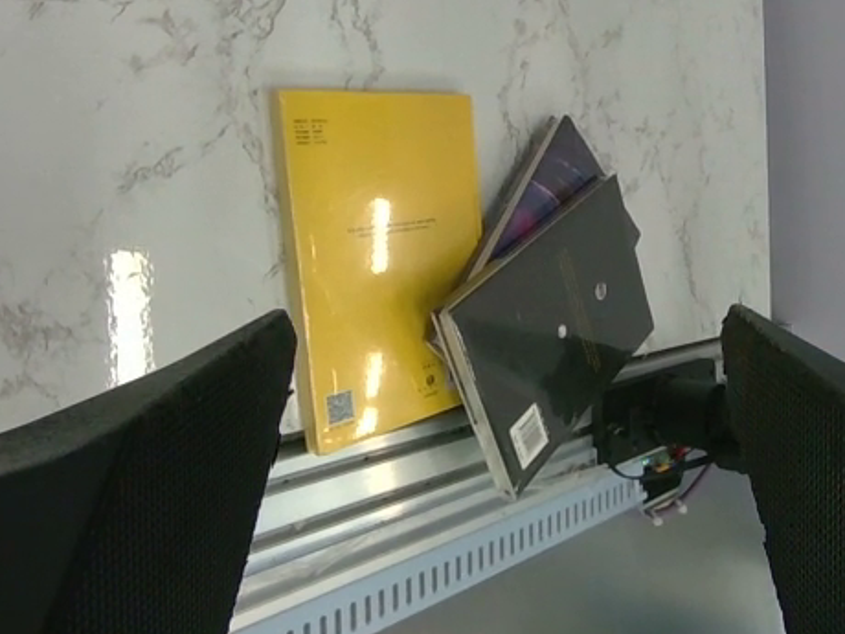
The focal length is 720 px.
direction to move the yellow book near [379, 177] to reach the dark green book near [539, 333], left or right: right
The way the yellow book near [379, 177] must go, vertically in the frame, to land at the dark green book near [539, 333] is down.
